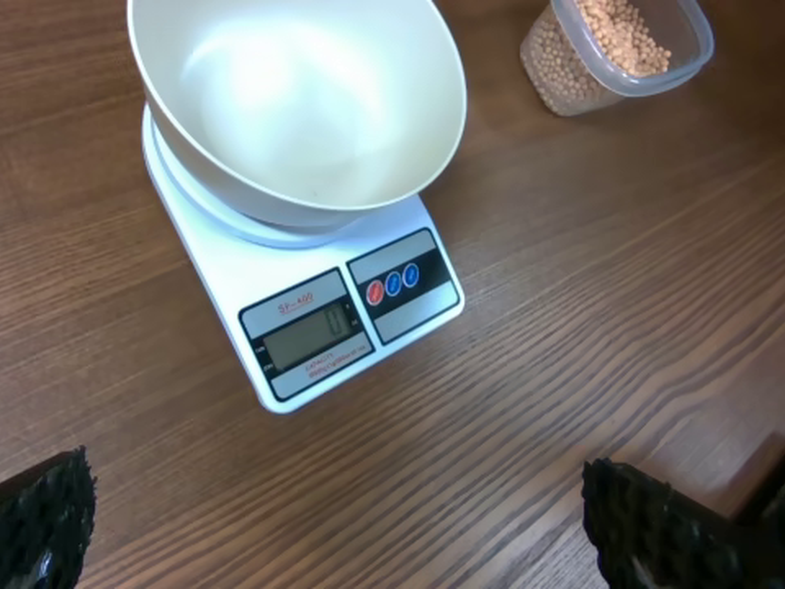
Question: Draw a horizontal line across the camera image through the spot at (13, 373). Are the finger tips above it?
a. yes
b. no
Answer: b.

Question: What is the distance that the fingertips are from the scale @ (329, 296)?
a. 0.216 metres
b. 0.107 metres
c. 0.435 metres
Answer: a.

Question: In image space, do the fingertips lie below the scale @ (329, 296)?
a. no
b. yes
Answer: b.

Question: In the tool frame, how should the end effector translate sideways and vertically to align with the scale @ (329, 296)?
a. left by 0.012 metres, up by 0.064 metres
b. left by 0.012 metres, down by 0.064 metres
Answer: b.

